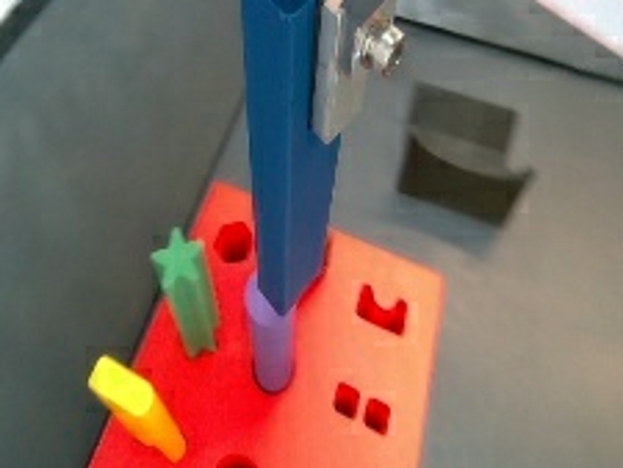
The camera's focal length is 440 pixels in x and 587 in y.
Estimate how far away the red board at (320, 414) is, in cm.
34.1
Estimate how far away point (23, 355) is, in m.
0.345
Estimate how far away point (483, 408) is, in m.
0.388
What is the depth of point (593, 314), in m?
0.427
